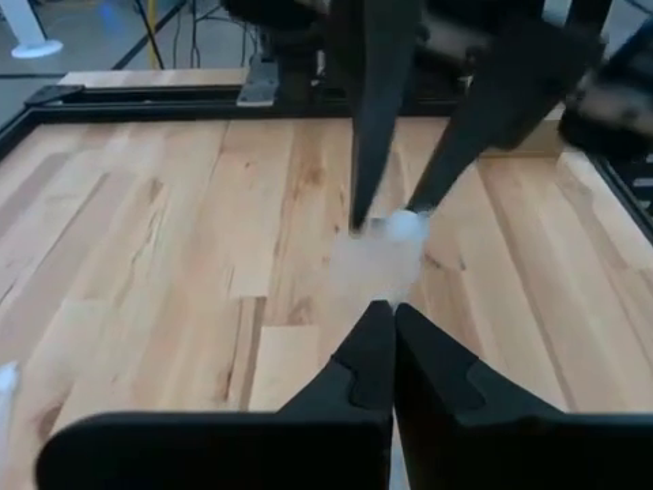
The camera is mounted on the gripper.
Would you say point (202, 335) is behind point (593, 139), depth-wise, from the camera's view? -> yes
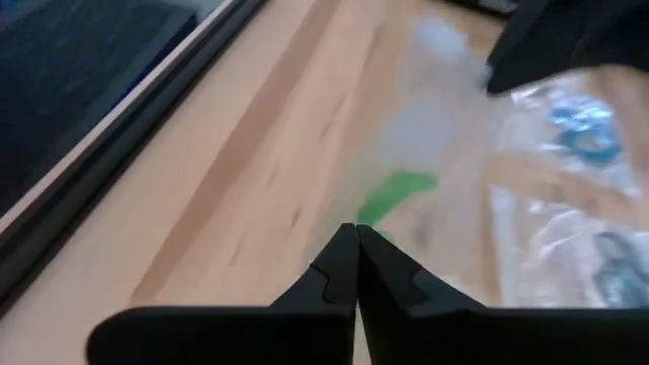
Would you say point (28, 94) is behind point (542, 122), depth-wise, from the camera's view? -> yes
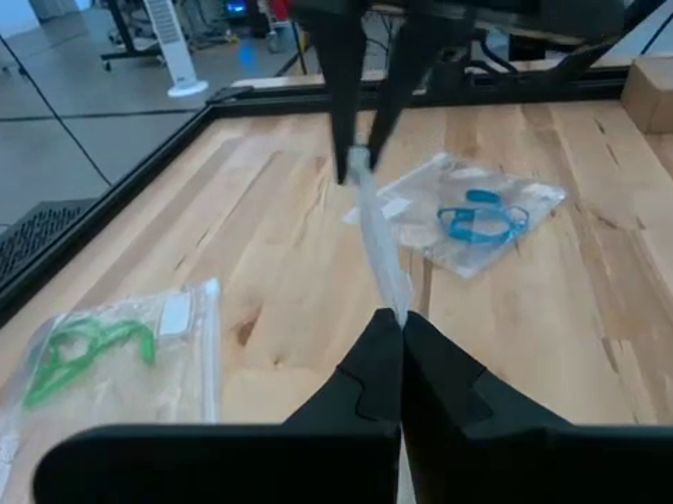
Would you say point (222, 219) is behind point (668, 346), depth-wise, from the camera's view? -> yes
